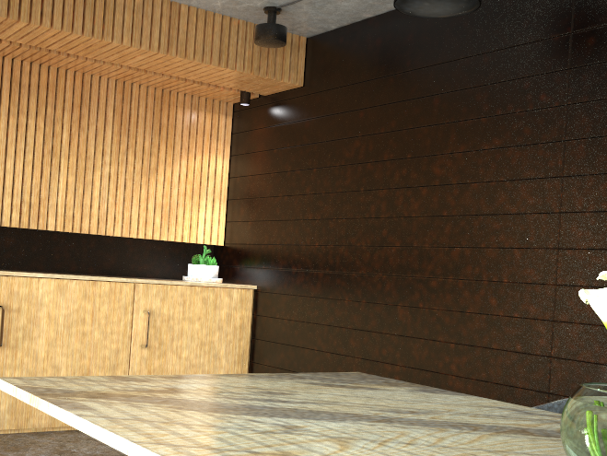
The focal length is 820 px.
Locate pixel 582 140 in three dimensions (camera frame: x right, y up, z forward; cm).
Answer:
(166, 52, 505)

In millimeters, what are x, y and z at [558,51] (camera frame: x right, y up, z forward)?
(1569, 1089, 5249)

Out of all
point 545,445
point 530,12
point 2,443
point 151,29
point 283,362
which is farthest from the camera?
point 283,362

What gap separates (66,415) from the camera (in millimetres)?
2405

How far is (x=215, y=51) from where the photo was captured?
6742 millimetres

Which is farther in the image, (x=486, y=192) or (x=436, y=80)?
(x=436, y=80)

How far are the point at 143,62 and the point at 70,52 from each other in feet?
1.93

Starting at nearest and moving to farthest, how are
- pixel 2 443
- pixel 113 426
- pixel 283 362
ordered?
pixel 113 426, pixel 2 443, pixel 283 362

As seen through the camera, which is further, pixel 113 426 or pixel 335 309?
pixel 335 309

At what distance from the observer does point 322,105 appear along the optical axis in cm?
706

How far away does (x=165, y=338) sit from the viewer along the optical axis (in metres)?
7.02

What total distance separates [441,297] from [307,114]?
7.38 feet

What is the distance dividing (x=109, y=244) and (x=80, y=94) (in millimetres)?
1401

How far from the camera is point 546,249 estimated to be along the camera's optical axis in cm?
517

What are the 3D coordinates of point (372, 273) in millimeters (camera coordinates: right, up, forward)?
(531, -351, 6378)

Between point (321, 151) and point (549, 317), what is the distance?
264cm

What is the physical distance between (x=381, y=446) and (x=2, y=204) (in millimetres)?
5376

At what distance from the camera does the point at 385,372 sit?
6168mm

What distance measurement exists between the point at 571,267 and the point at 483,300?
686mm

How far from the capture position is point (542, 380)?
5.10 metres

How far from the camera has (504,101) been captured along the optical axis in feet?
18.2

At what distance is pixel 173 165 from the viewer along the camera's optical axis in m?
7.77

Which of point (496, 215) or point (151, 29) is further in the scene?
point (151, 29)
